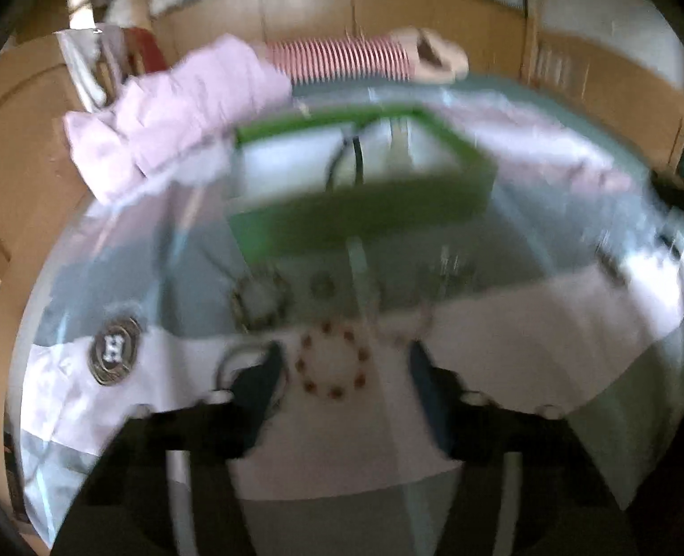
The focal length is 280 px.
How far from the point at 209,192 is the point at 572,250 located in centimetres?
49.7

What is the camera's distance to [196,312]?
0.751 feet

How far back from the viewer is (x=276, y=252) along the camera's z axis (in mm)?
256

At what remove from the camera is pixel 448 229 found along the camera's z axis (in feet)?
0.91

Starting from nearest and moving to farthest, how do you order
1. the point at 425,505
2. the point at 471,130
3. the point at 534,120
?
the point at 425,505
the point at 471,130
the point at 534,120

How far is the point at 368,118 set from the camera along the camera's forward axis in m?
0.36

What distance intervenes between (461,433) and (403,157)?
34.4cm

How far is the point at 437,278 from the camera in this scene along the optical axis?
240mm

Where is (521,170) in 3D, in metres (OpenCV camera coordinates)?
(0.279, -0.167, 0.338)

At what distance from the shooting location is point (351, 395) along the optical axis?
182 millimetres

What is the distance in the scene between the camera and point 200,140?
0.45 metres

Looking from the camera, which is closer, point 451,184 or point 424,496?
point 424,496

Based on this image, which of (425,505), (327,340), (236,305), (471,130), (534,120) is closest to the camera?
(425,505)

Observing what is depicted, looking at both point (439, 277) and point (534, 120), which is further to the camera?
point (534, 120)

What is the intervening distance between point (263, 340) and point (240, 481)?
0.12m

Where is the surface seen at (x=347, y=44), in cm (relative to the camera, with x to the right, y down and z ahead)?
(1.7, -85.1, 73.4)

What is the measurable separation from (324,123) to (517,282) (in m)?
0.33

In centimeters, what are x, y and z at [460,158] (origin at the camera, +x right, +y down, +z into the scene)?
(14.9, -15.1, 29.9)

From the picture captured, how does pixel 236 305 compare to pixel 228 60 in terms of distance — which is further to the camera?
pixel 228 60

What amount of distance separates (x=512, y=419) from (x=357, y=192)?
20.2 cm

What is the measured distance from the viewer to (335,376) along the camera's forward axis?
192 mm

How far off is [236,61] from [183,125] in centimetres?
24.7

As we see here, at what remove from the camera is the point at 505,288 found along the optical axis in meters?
0.23
